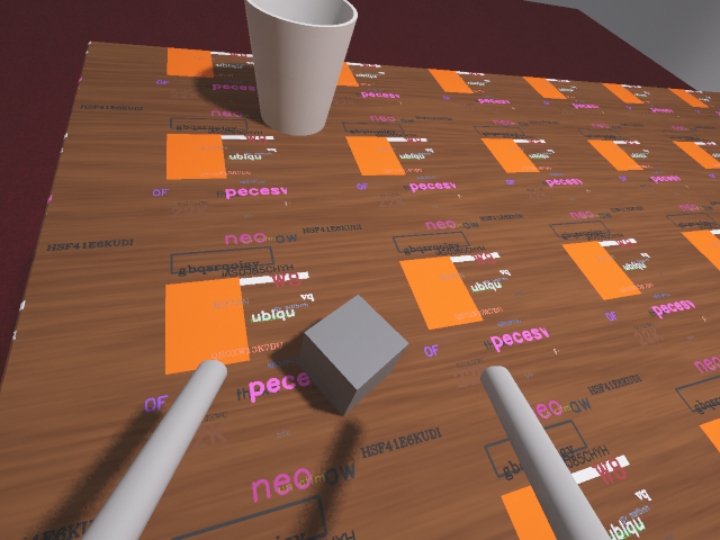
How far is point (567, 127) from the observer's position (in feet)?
1.594

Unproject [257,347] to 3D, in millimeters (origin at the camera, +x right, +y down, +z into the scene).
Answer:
(-59, 44, 221)

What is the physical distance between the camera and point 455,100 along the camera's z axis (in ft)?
1.538

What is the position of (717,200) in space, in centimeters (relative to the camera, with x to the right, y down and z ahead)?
(41.5, -8.0, 44.6)

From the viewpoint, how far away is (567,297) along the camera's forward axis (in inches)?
11.70

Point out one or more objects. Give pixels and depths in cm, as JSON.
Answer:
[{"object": "cup", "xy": [298, 59], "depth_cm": 29.5}, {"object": "block", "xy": [350, 353], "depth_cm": 18.8}]

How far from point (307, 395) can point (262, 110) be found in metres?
0.264

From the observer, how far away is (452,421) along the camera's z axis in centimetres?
21.7

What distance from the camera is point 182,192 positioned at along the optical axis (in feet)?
0.930

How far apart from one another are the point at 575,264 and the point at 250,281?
0.865ft

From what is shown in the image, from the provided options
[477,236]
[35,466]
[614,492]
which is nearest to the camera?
[35,466]

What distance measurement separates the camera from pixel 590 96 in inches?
22.38

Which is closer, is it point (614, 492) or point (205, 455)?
point (205, 455)

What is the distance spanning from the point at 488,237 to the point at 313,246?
0.490ft

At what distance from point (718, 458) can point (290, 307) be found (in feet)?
0.921

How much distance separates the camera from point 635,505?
209 mm

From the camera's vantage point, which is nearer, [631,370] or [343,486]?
[343,486]

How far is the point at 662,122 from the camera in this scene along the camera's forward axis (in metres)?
0.563
